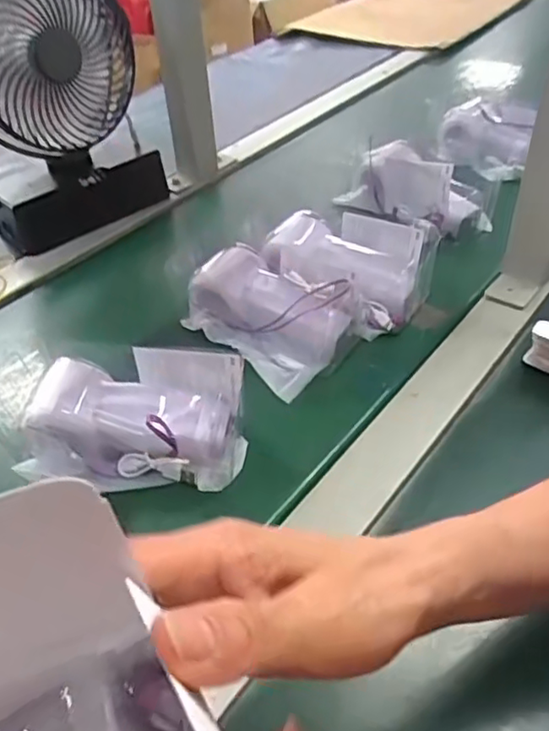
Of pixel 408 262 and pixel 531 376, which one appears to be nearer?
pixel 531 376

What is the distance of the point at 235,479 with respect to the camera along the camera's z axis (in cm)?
46.7

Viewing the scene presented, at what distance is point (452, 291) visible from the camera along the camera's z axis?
2.445ft

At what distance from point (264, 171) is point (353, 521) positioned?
590 mm

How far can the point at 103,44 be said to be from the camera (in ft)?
2.39

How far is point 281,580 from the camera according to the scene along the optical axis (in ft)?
0.66

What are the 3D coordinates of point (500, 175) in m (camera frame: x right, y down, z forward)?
(0.274, -0.229, 0.777)

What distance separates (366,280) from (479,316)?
0.354 ft

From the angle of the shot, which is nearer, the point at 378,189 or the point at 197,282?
the point at 197,282

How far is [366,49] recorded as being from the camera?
122.0 cm

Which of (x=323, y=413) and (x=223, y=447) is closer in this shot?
(x=223, y=447)

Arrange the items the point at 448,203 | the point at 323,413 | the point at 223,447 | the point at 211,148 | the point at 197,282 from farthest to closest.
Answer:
the point at 211,148 > the point at 448,203 > the point at 197,282 > the point at 323,413 > the point at 223,447

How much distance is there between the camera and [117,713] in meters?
0.18

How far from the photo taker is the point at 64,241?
744 mm

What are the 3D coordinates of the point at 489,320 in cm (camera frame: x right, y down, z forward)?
(19.4, -4.1, 57.4)

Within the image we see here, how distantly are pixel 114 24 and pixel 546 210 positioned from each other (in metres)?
0.58

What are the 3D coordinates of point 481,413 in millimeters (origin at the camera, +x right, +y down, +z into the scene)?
(164, 38, 500)

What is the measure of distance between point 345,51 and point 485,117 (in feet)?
1.64

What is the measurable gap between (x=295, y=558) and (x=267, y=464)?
0.28m

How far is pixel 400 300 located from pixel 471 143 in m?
0.38

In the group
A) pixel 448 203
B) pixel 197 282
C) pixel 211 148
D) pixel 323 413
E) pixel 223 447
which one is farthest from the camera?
pixel 211 148

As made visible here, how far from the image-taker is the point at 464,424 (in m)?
0.49

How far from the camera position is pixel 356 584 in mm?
199
